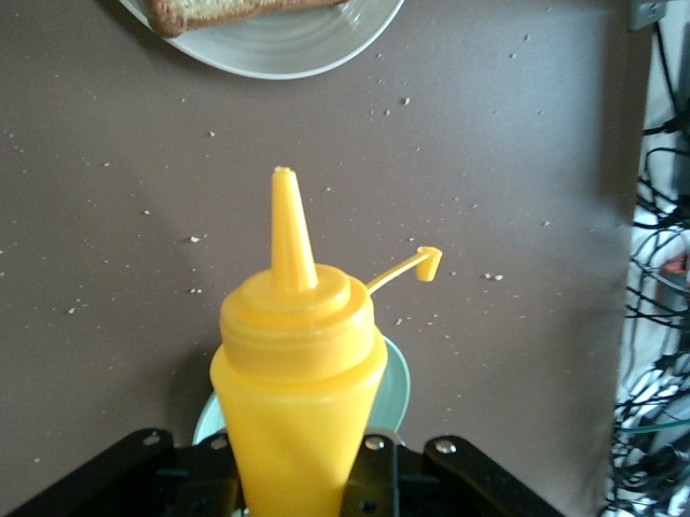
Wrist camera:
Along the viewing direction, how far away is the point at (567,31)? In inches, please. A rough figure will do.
14 in
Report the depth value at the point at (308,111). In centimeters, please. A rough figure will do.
29 cm
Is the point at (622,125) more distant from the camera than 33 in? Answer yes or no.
no
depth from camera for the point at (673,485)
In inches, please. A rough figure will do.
28 in
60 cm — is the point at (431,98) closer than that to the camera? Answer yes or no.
yes
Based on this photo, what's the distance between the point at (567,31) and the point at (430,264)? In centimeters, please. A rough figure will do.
24 cm
